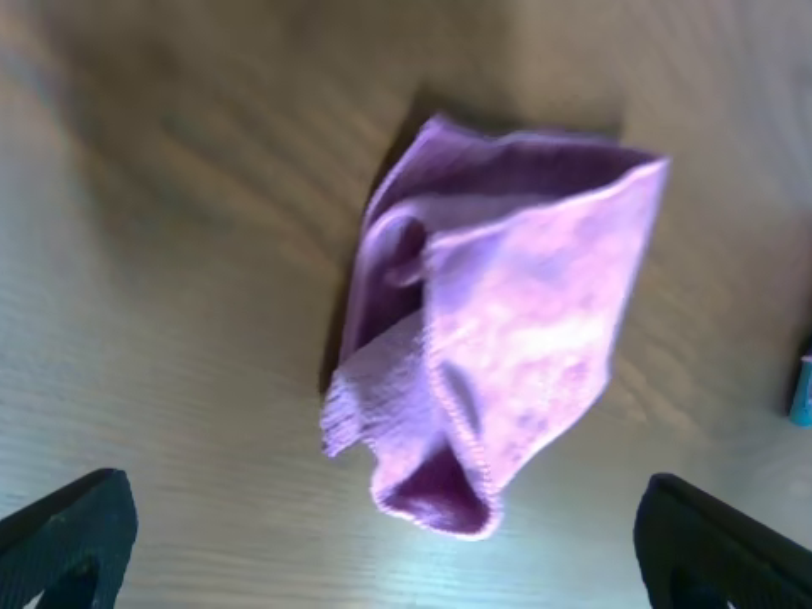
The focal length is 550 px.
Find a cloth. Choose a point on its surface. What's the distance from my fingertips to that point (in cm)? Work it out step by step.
Where the fingertips would meet: at (373, 500), depth ≈ 9.5 cm
Cloth: at (513, 322), depth ≈ 20.4 cm
Ahead = object depth − fingertip depth = 20.4 − 9.5 = 10.9 cm
Right of the fingertips ≈ 5.1 cm
Down from the fingertips ≈ -2.8 cm
Distance = √(ahead² + right² + down²) = √(10.9² + 5.1² + (-2.8)²) = 12.4 cm
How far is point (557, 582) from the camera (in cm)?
40.3
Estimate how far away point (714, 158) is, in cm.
33.1
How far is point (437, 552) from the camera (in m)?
0.313
